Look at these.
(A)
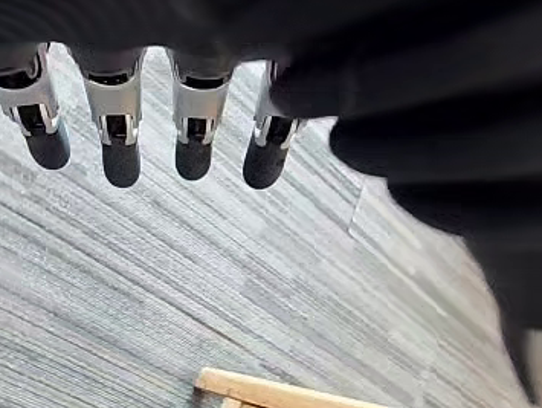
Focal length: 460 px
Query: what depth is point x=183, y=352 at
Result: 25.5in.
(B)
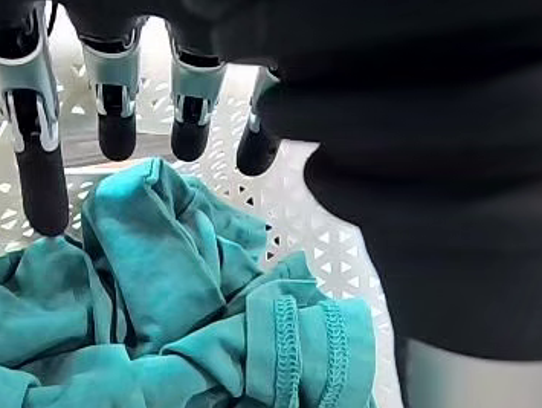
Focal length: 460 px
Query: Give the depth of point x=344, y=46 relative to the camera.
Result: 2.0in.
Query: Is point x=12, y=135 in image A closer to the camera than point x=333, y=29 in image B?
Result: No.
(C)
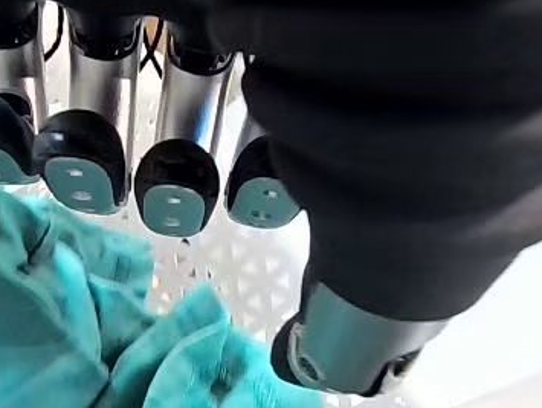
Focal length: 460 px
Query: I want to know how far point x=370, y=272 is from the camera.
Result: 2.7in.
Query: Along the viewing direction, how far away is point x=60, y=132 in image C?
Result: 4.1in.
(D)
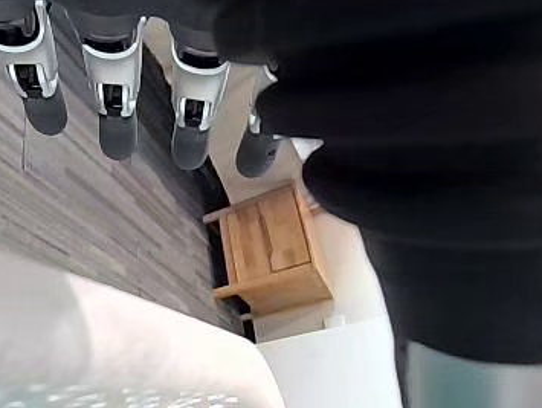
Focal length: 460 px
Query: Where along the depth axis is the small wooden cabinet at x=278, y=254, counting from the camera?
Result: 77.2in.
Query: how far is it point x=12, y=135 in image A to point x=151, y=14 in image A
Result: 21.5in.
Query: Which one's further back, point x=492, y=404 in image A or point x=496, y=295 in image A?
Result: Point x=492, y=404 in image A.
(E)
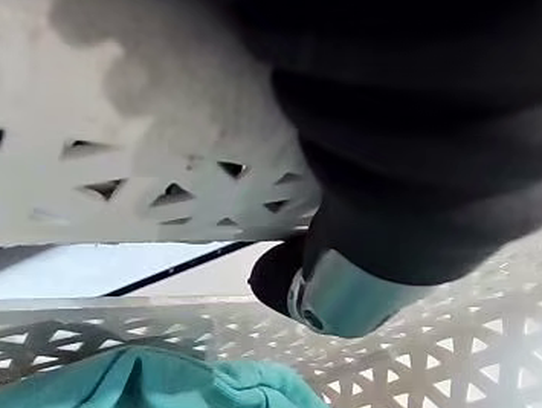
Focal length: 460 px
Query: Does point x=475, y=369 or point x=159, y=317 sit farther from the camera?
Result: Point x=475, y=369.
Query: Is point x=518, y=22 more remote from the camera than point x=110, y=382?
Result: No.
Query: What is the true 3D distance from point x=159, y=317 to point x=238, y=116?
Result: 2.9in.
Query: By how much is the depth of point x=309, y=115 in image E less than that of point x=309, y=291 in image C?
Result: 0.8in.
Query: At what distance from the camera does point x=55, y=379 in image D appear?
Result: 4.1in.
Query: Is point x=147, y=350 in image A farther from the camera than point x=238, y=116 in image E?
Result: Yes.
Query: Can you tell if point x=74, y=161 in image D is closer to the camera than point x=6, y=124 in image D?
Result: No.
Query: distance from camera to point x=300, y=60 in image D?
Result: 2.4in.
